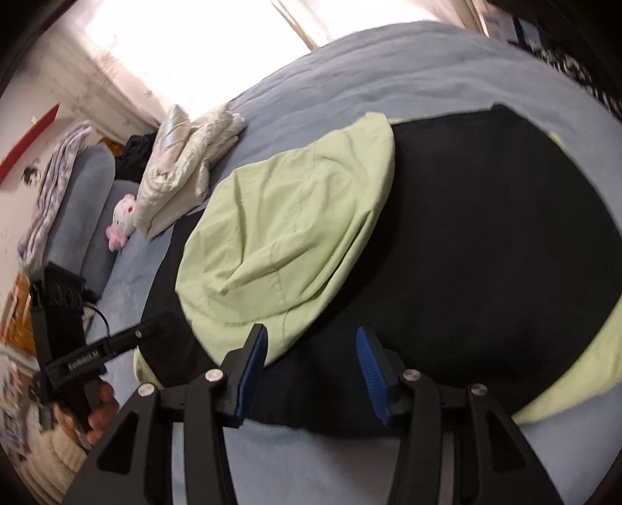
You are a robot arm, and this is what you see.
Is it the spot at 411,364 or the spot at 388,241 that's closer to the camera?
the spot at 411,364
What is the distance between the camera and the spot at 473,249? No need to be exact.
128 mm
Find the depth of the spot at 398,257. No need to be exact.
158 mm
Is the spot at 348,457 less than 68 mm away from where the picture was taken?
no
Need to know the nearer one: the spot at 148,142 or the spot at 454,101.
the spot at 454,101
